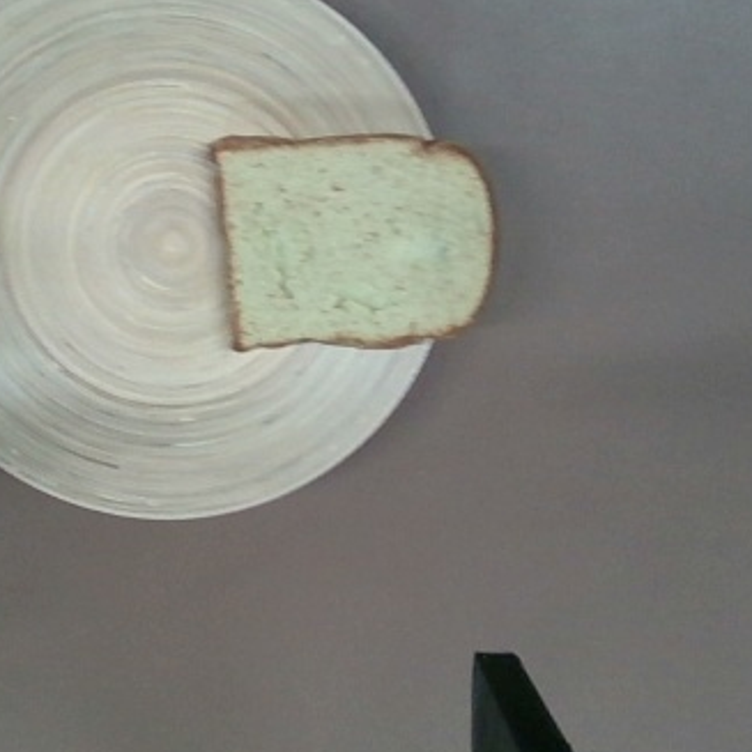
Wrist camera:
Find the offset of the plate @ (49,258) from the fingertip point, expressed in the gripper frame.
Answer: Left by 0.114 m, up by 0.076 m, forward by 0.343 m.
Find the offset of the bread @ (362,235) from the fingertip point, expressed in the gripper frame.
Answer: Right by 0.058 m, up by 0.088 m, forward by 0.308 m.
